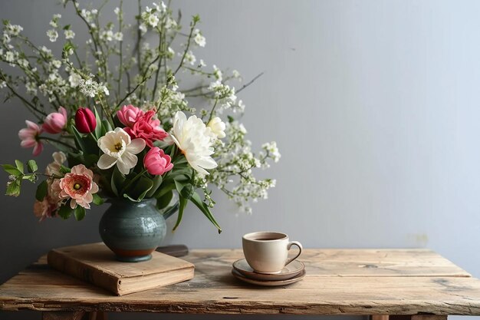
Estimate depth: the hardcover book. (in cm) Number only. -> 132
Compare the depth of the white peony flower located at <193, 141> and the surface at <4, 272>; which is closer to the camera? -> white peony flower located at <193, 141>
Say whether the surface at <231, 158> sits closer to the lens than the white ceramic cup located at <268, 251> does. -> no
